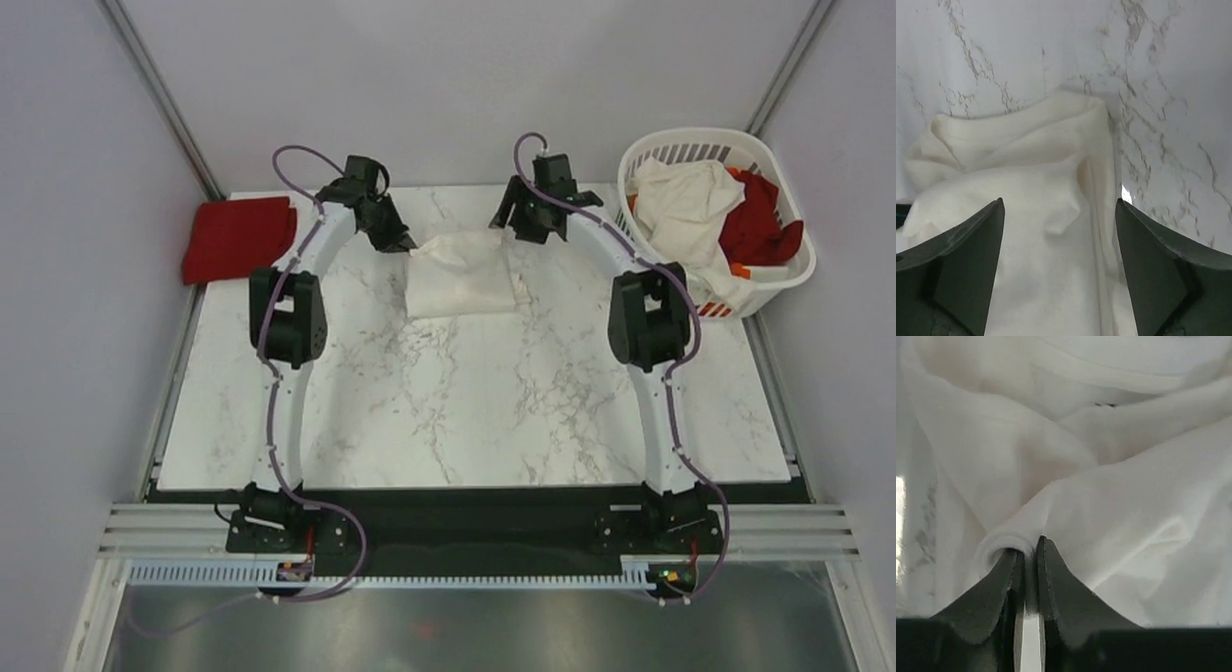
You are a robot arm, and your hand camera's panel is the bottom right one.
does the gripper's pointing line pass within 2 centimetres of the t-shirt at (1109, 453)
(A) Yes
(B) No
B
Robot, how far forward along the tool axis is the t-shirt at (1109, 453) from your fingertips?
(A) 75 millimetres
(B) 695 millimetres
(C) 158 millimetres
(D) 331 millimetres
A
